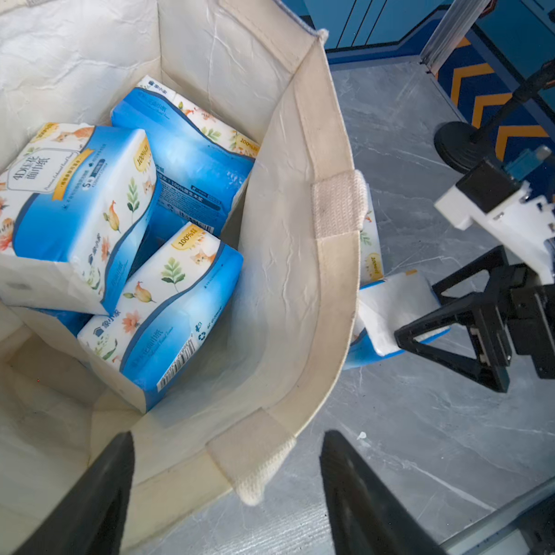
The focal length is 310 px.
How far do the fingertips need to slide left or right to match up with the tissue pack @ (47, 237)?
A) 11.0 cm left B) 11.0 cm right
A
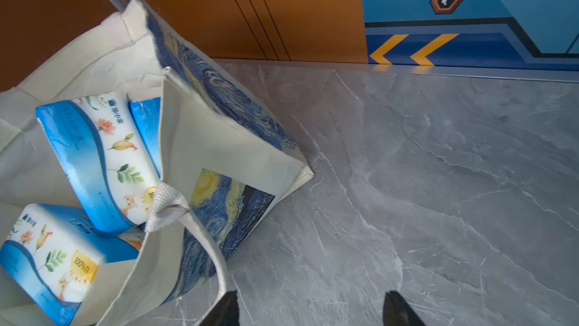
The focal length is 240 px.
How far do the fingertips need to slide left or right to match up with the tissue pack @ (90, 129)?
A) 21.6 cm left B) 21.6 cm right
A
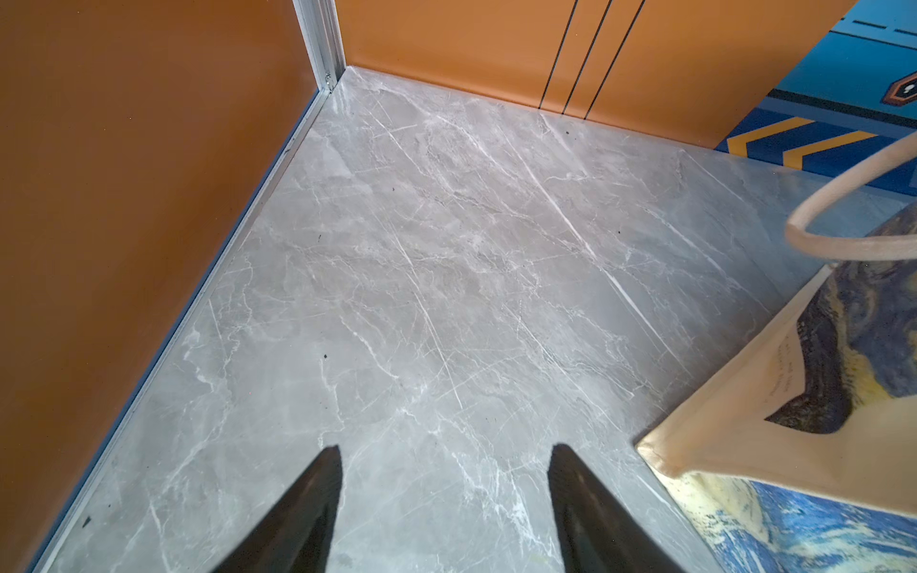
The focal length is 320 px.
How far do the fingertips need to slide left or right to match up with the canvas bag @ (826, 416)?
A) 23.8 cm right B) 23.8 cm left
A
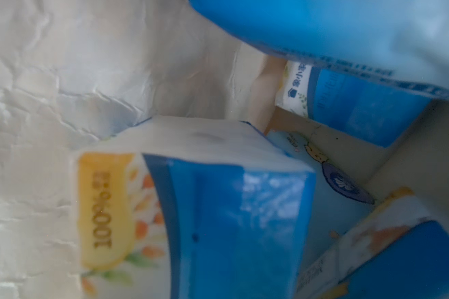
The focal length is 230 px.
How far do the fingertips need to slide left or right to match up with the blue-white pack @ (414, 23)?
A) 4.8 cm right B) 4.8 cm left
A
